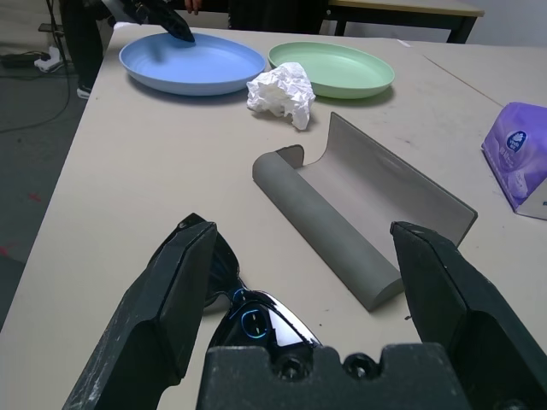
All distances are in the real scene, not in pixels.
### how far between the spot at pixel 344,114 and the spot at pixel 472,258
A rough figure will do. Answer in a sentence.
My estimate is 24 cm.

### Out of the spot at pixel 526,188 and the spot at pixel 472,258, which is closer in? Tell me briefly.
Should be the spot at pixel 472,258.

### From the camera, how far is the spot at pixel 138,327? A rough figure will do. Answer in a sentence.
It's roughly 7 cm from the lens.

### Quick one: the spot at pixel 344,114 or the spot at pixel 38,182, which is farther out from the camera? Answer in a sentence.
It's the spot at pixel 38,182.

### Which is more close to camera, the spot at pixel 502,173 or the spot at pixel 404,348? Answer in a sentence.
It's the spot at pixel 404,348.

